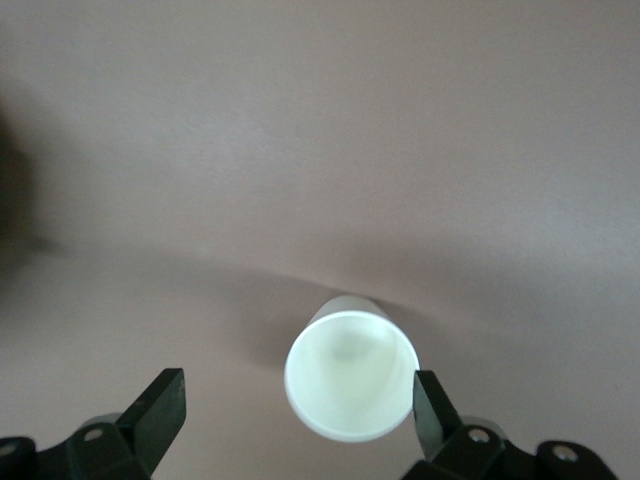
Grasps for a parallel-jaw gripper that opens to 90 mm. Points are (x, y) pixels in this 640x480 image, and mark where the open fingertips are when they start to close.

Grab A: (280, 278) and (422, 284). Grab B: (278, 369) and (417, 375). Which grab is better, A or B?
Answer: B

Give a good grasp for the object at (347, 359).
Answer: [[285, 351], [415, 340]]

